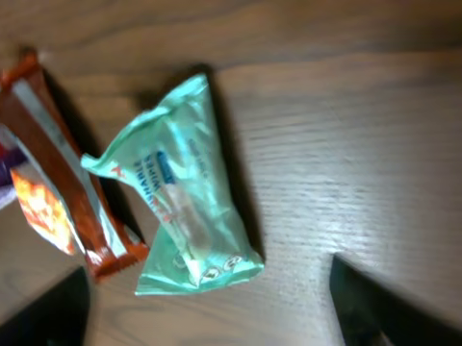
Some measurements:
<question>Report the distance the green packet at pixel (161, 158) lies ahead of the fingertips along the gripper's heading.</question>
<answer>3.0 inches</answer>
<question>The red-orange packet at pixel (15, 102): still ahead of the fingertips after they advance 2 inches in the direction they face? Write 1 for yes and 0 for no.</question>
<answer>1</answer>
<question>From the hand camera, give the green packet at pixel (161, 158)'s vertical offset from the gripper centerline.</question>
<answer>0.4 inches up</answer>
<question>The red-orange packet at pixel (15, 102) on the left side of the tool? Write 1 for yes and 0 for no.</question>
<answer>1</answer>
<question>The green packet at pixel (161, 158), relative to the gripper: left side or right side?</question>
<answer>left</answer>
